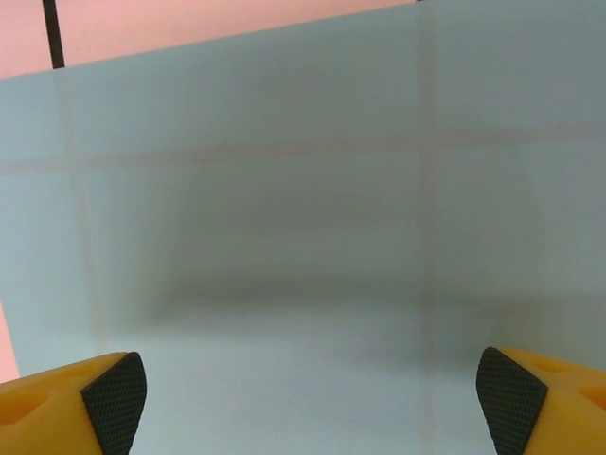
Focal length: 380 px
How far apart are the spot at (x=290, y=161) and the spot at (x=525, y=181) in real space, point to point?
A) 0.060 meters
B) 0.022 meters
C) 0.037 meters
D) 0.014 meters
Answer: A
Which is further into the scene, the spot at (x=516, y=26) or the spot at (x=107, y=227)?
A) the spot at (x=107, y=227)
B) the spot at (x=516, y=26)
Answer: A
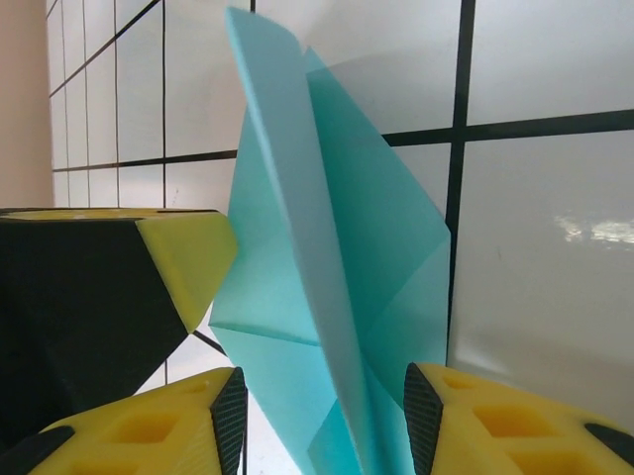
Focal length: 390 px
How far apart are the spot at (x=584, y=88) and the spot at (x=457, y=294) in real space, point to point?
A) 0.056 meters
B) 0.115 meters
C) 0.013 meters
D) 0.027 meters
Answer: A
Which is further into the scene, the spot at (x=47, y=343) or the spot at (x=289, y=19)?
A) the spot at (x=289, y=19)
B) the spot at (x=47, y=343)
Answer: A
